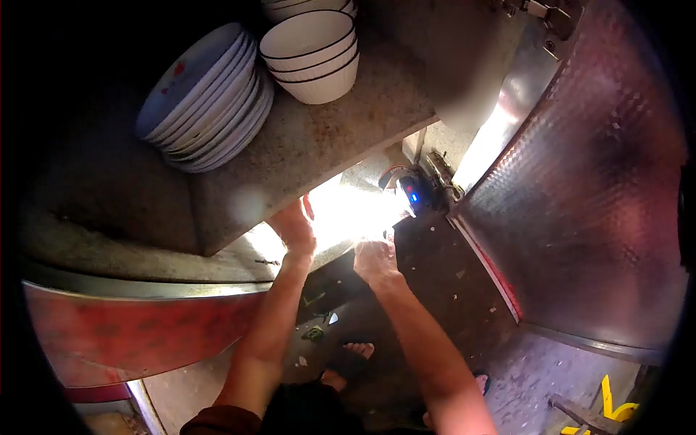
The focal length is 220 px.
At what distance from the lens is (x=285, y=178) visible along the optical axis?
0.24m

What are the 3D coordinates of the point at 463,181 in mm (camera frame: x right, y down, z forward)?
(191, -60, 363)

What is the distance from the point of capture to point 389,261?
39.8 centimetres

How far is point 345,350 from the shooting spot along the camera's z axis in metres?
0.55

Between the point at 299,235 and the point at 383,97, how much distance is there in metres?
0.26

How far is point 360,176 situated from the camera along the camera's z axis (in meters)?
0.55

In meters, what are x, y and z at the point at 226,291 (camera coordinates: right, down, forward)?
(-0.175, 0.101, 0.251)

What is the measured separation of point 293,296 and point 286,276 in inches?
1.46

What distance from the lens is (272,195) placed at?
23.8cm

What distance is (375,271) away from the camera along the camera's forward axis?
384 millimetres

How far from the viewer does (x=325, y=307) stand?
24.17 inches

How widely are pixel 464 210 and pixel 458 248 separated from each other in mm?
200

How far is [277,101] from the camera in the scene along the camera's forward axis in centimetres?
29.4

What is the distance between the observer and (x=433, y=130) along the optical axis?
1.242ft

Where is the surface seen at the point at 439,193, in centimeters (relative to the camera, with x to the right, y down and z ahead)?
(19.1, -5.1, 48.3)
